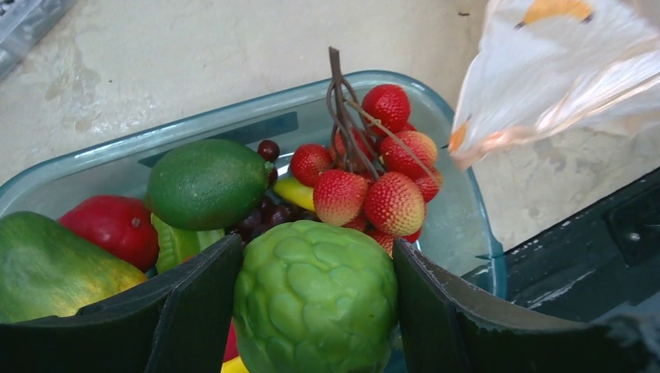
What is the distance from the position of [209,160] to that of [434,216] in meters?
0.207

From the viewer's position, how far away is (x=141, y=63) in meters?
0.308

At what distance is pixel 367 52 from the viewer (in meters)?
0.342

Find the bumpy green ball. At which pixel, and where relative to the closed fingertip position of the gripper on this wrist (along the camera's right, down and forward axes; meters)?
[315, 307], offset (0.002, 0.013, -0.041)

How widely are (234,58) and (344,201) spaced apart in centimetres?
20.1

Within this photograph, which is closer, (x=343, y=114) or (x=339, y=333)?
(x=339, y=333)

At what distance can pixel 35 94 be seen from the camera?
0.294 meters

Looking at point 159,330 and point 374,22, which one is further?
point 374,22

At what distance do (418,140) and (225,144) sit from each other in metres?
0.134

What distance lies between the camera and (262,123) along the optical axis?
25.7 centimetres

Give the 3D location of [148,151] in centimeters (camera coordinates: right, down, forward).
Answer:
(-13.2, -2.7, 23.4)

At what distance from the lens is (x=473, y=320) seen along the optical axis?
63 millimetres

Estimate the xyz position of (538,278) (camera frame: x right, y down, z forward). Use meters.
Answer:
(0.223, 0.098, 0.364)

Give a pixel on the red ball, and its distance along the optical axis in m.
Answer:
(117, 224), 0.240 m

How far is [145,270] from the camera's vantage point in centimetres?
26.0

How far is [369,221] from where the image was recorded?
0.719 feet

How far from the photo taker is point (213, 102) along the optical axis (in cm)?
31.8

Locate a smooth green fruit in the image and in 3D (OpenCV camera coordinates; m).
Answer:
[206,182], at (-0.083, -0.005, 0.216)

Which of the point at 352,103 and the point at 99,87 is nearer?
the point at 352,103

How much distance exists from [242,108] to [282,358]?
18.1 centimetres
